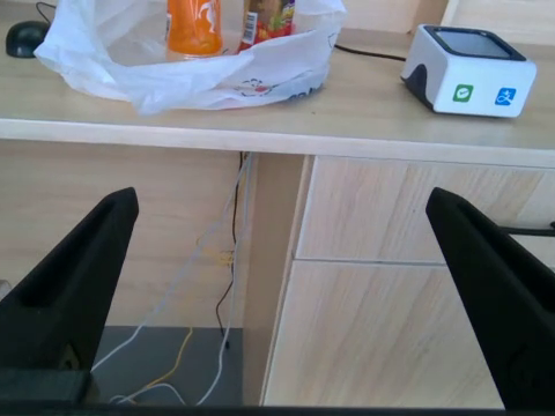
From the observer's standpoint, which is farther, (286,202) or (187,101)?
(286,202)

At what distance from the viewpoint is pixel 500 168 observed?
0.375 m

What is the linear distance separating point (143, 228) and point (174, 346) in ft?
1.370

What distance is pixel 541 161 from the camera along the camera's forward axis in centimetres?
37.0

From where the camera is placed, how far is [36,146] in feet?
2.700

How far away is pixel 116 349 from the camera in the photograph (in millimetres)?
1126

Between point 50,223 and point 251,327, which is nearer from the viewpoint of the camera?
point 251,327

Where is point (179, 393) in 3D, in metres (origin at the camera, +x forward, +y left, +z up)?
(1.066, 0.285, -0.541)

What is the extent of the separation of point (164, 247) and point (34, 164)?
376 millimetres

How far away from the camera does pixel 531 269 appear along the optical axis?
9.7 cm

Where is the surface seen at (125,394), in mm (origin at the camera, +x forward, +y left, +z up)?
(1044, 438, -538)

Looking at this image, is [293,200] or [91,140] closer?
[91,140]

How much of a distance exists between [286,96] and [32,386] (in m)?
0.356

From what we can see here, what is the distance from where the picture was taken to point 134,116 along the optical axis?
33.0 cm

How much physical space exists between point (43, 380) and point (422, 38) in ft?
1.572

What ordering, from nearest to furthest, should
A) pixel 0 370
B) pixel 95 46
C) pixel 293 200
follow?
1. pixel 0 370
2. pixel 95 46
3. pixel 293 200

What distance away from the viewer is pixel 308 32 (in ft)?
1.342

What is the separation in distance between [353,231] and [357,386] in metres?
0.329

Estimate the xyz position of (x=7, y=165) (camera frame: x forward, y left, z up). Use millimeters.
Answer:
(842, 631, 98)

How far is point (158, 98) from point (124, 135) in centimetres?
5.7

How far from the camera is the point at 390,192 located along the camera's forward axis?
381 millimetres

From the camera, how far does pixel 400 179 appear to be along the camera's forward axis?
1.222 feet

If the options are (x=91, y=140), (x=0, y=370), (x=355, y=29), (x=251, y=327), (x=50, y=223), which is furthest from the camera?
(x=50, y=223)
